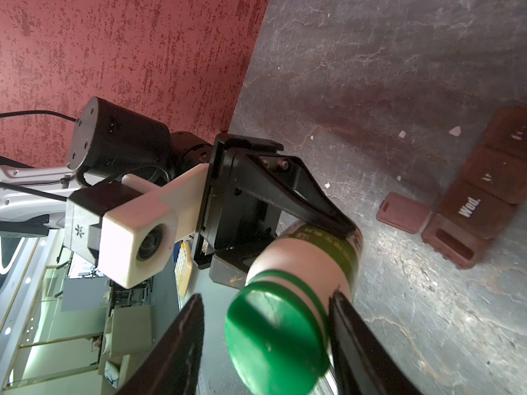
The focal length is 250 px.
To line the gripper up with the brown pill box at <506, 176>, it needs to move 17 centimetres right.
Along where the gripper points, the separation between its tips and the brown pill box at <506, 176> is 9 centimetres.
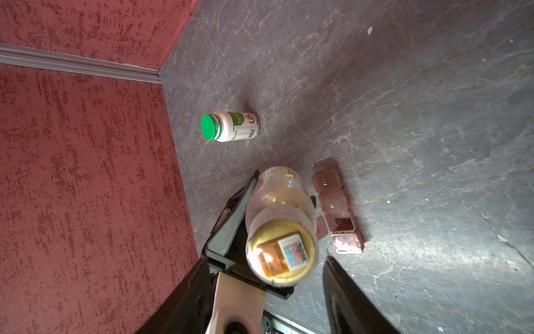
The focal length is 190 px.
To line the gripper up with the green cap, it needs to move 9 centimetres left.
Along where the gripper points, the separation between its tips and the green cap is 24 centimetres.
